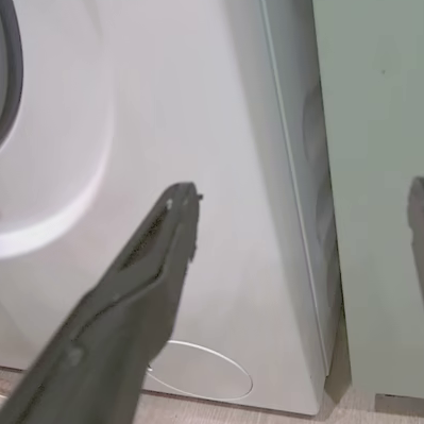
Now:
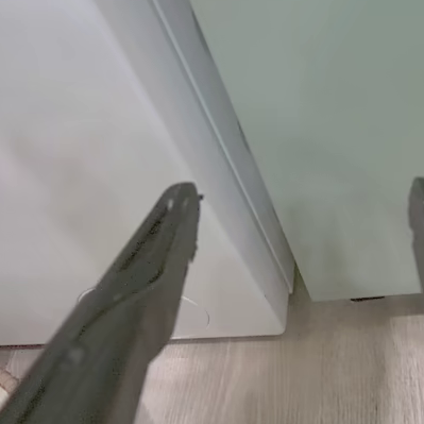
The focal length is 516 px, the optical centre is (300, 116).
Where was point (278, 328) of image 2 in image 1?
[312, 409]
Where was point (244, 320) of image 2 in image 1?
[282, 395]
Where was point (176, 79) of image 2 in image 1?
[290, 181]
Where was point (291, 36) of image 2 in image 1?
[402, 171]
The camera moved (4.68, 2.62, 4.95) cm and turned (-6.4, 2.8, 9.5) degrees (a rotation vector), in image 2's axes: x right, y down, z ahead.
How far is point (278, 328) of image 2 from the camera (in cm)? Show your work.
Same point in image 1: (312, 409)
Lens distortion: small
Corrected for the turn = (312, 409) rotated by (6.4, -2.8, -9.5) degrees = (328, 333)
Disparity in x = 328 − 278 = 50 px
Pixels from centre = 328 − 300 = 28 px
Depth = (focal length × move right − pixels from centre × move ahead) ÷ disparity = (516 × 4.68 − 28 × 4.95) ÷ 50 = (2414.88 − 138.6) ÷ 50 = 2276.28 ÷ 50 = 45.5 cm
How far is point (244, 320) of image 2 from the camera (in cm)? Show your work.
Same point in image 1: (282, 395)
Lens distortion: small
Corrected for the turn = (282, 395) rotated by (6.4, -2.8, -9.5) degrees = (298, 326)
Disparity in x = 298 − 244 = 54 px
Pixels from centre = 298 − 300 = -2 px
Depth = (focal length × move right − pixels from centre × move ahead) ÷ disparity = (516 × 4.68 − (-2) × 4.95) ÷ 54 = (2414.88 − (-9.9)) ÷ 54 = 2424.78 ÷ 54 = 44.9 cm
